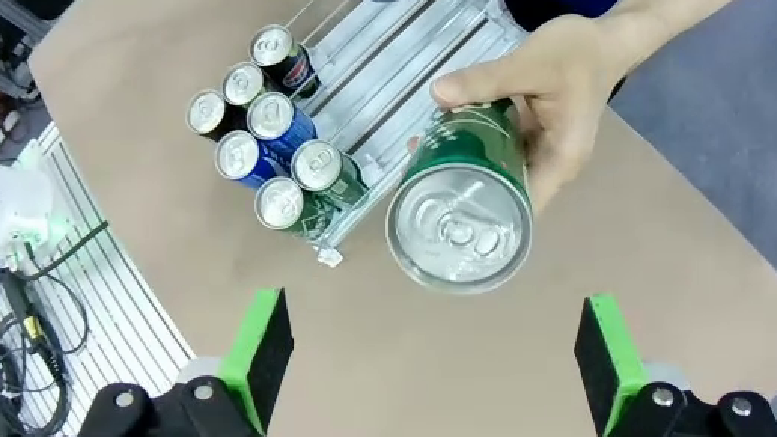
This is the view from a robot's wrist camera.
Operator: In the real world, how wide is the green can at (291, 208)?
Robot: Around 4.3 centimeters
